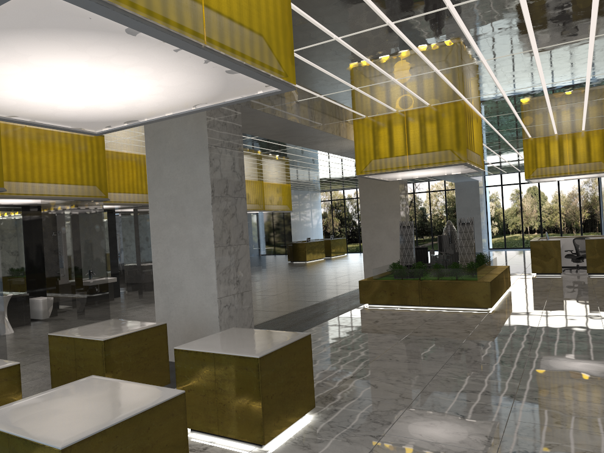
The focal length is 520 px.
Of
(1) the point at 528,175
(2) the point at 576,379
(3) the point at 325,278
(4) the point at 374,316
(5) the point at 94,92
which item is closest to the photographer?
(5) the point at 94,92

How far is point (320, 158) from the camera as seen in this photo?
26.1 metres

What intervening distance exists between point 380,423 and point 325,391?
4.84ft

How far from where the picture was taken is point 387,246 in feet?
75.1

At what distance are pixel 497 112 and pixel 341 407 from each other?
13320 mm

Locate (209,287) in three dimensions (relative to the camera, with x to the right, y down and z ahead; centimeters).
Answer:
(-180, 120, 1011)

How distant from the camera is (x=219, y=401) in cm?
643

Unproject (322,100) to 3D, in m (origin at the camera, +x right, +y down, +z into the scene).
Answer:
(0.50, -3.26, 14.09)

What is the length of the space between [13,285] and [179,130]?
860 cm

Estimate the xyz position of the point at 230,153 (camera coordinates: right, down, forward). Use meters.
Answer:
(-1.47, -1.52, 10.77)

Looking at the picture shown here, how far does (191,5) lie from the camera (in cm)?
403

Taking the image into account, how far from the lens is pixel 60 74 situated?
170 inches

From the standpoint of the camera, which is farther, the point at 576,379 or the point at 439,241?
the point at 439,241

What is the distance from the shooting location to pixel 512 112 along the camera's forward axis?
18607 mm

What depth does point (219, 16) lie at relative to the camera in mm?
4403

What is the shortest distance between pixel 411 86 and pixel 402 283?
6.11 meters

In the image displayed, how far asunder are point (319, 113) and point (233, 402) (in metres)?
10.6

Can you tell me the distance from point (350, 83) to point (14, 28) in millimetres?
10079

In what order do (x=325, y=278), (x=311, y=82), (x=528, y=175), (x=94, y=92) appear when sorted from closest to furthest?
(x=94, y=92)
(x=311, y=82)
(x=528, y=175)
(x=325, y=278)

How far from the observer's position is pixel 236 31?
183 inches

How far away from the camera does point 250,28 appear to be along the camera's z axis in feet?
16.1

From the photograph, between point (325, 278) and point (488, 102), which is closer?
point (488, 102)

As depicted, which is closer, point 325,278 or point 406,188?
point 406,188
